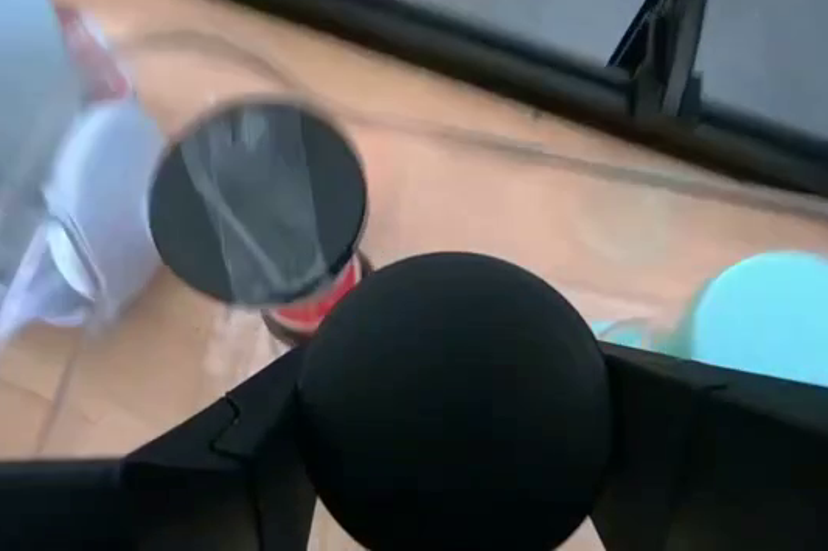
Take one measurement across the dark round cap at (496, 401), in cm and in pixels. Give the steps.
Actual size: about 4.5 cm
Opposite edges: (300, 401), (608, 401)
Apparent size = 608 - 300 = 308 px
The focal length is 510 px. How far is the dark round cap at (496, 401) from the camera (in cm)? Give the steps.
Distance from the camera = focal length * actual size / apparent size = 510 * 4.5 / 308 = 7.5 cm
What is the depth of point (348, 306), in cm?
8.1
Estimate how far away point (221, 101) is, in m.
0.233
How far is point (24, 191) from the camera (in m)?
0.144
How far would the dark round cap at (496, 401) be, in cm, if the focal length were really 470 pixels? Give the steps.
Distance from the camera = focal length * actual size / apparent size = 470 * 4.5 / 308 = 6.9 cm
